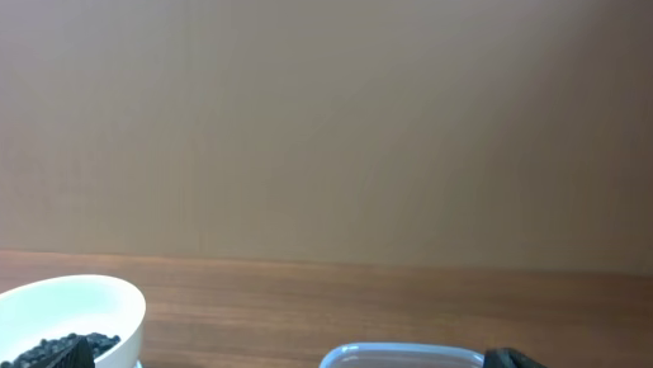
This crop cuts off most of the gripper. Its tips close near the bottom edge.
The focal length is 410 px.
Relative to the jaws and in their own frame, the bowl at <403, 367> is 9.8 cm to the right, 20.7 cm down and 21.0 cm forward.
